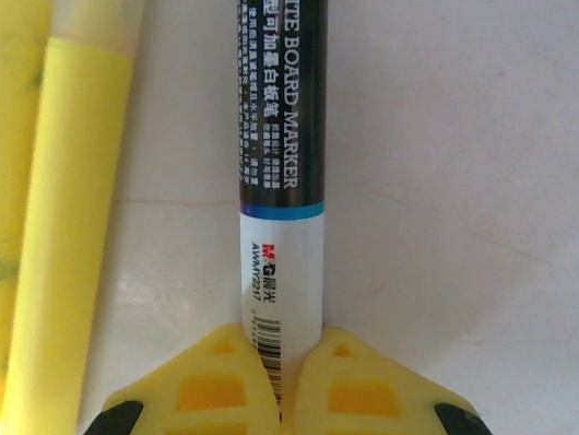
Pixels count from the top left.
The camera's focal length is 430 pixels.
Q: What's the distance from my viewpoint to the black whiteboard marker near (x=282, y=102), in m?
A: I'd estimate 0.071 meters.
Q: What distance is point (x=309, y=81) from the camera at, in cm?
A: Close to 7.1 centimeters.
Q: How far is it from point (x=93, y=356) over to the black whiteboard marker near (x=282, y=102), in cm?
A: roughly 7.5 centimeters
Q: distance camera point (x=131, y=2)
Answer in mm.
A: Looks like 76 millimeters.
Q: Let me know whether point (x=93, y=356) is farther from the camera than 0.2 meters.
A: no
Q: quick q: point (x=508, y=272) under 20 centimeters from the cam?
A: yes
